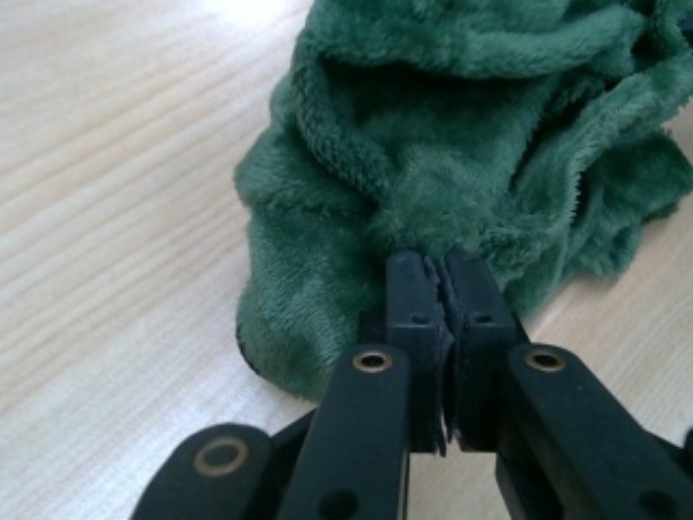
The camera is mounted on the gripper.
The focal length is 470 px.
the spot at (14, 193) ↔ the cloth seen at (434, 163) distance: 15.5 centimeters.
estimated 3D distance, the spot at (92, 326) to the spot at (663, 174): 19.6 centimeters.
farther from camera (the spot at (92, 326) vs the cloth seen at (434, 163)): The spot at (92, 326).
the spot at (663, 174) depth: 15.2 centimeters.
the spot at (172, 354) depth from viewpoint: 15.2 centimeters.
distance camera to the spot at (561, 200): 12.1 centimeters.
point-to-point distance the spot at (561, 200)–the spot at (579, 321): 6.2 centimeters.
